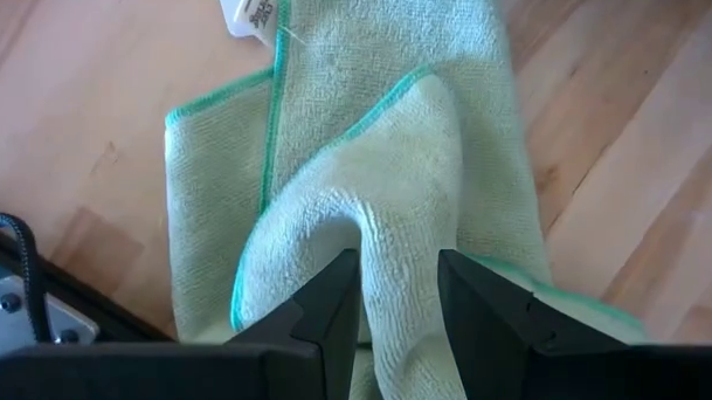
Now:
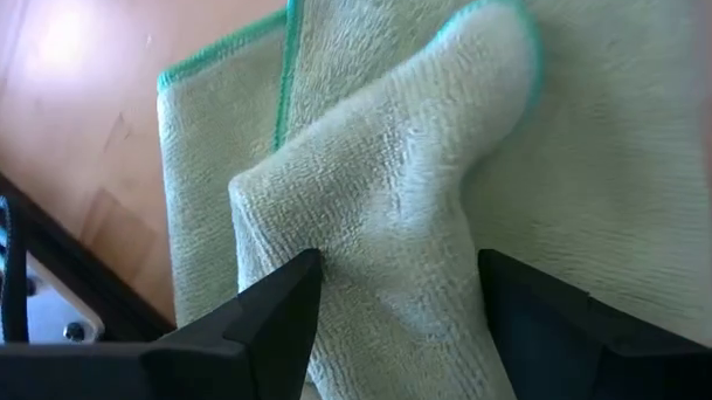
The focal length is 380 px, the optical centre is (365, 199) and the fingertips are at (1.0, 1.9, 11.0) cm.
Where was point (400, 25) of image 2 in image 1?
[355, 83]
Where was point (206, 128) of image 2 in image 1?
[209, 150]
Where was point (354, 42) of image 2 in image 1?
[325, 93]
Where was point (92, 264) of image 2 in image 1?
[68, 279]
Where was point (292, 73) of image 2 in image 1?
[279, 111]
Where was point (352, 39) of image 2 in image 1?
[323, 90]
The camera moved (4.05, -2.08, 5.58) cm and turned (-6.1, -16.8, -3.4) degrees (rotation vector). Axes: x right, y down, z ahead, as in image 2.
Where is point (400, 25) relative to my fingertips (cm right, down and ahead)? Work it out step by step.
In image 1: (355, 83)
Lens distortion: small
Corrected for the turn = (355, 83) rotated by (6.1, 16.8, 3.4) degrees = (480, 34)
Parallax in x = 480 - 400 = 80 px
Pixels from centre = 480 - 365 = 115 px
Depth = (focal length * move right - pixels from centre * move ahead) / parallax = (380 * 4.05 - 115 * 5.58) / 80 = (1539 - 641.7) / 80 = 897.3 / 80 = 11.2 cm
Right of the camera = (x - centre x) * depth / focal length = (400 - 365) * 11.2 / 380 = 1.0 cm
Down from the camera = (y - centre y) * depth / focal length = (25 - 199) * 11.2 / 380 = -5.1 cm
From the fingertips = (right, down, depth) - fingertips = (1.0, -5.1, 11.2) - (1.0, 1.9, 11.0) = (0.0, -7.0, 0.2) cm
Between the fingers? no
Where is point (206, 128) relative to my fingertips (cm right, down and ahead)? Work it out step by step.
In image 1: (209, 150)
Lens distortion: small
Corrected for the turn = (209, 150) rotated by (6.1, 16.8, 3.4) degrees = (331, 107)
Parallax in x = 331 - 206 = 125 px
Pixels from centre = 331 - 365 = -34 px
Depth = (focal length * move right - pixels from centre * move ahead) / parallax = (380 * 4.05 - (-34) * 5.58) / 125 = (1539 - (-189.72)) / 125 = 1728.72 / 125 = 13.8 cm
Right of the camera = (x - centre x) * depth / focal length = (206 - 365) * 13.8 / 380 = -5.8 cm
Down from the camera = (y - centre y) * depth / focal length = (128 - 199) * 13.8 / 380 = -2.6 cm
From the fingertips = (right, down, depth) - fingertips = (-5.8, -2.6, 13.8) - (1.0, 1.9, 11.0) = (-6.8, -4.5, 2.8) cm
Between the fingers? no
